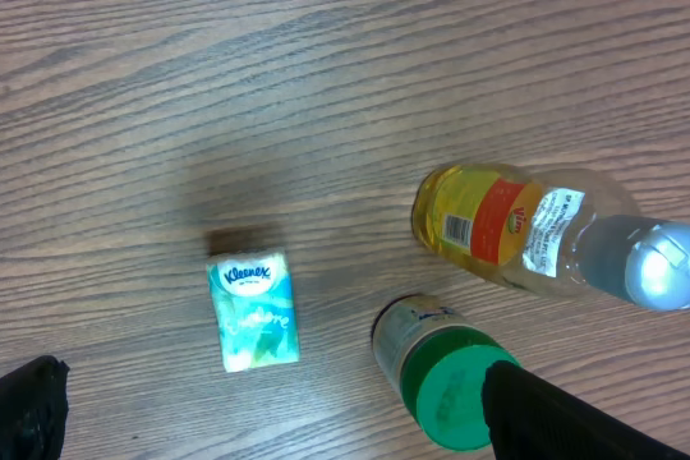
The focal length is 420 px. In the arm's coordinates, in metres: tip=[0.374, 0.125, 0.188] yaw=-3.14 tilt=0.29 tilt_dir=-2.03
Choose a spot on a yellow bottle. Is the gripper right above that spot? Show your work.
Yellow bottle: at (548, 231)
Where the gripper would land: (250, 231)
Gap right in the image ≈ 0.117 m
Gap up in the image ≈ 0.021 m
Image right, in the arm's axes = (cos(yaw), sin(yaw)) = (cos(-3.14), sin(-3.14)) = (-1.000, -0.002)
Image up, in the arm's axes = (-sin(yaw), cos(yaw)) = (0.002, -1.000)
Move = gap right · image right + gap up · image up = 0.117 · (-1.000, -0.002) + 0.021 · (0.002, -1.000) = (-0.117, -0.021) m
Target = tip + move = (0.374, 0.125) + (-0.117, -0.021) = (0.257, 0.104) m
Distance to move = √((-0.117)² + (-0.021)²) = 0.119 m
Lined up (within 0.02 m)? 0.119 ≥ 0.02, so no
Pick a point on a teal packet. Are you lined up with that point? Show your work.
Teal packet: at (251, 280)
Where the gripper would land: (250, 231)
Gap right in the image ≈ -0.001 m
Gap up in the image ≈ -0.027 m
Image right, in the arm's axes = (cos(yaw), sin(yaw)) = (cos(-3.14), sin(-3.14)) = (-1.000, -0.002)
Image up, in the arm's axes = (-sin(yaw), cos(yaw)) = (0.002, -1.000)
Move = gap right · image right + gap up · image up = -0.001 · (-1.000, -0.002) + (-0.027) · (0.002, -1.000) = (0.001, 0.027) m
Target = tip + move = (0.374, 0.125) + (0.001, 0.027) = (0.375, 0.152) m
Distance to move = √(0.001² + 0.027²) = 0.027 m
Lined up (within 0.02 m)? 0.027 ≥ 0.02, so no
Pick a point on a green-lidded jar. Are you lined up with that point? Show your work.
Green-lidded jar: at (435, 353)
Where the gripper would land: (250, 231)
Gap right in the image ≈ 0.098 m
Gap up in the image ≈ -0.056 m
Image right, in the arm's axes = (cos(yaw), sin(yaw)) = (cos(-3.14), sin(-3.14)) = (-1.000, -0.002)
Image up, in the arm's axes = (-sin(yaw), cos(yaw)) = (0.002, -1.000)
Move = gap right · image right + gap up · image up = 0.098 · (-1.000, -0.002) + (-0.056) · (0.002, -1.000) = (-0.098, 0.056) m
Target = tip + move = (0.374, 0.125) + (-0.098, 0.056) = (0.276, 0.181) m
Distance to move = √((-0.098)² + 0.056²) = 0.113 m
Lined up (within 0.02 m)? 0.113 ≥ 0.02, so no
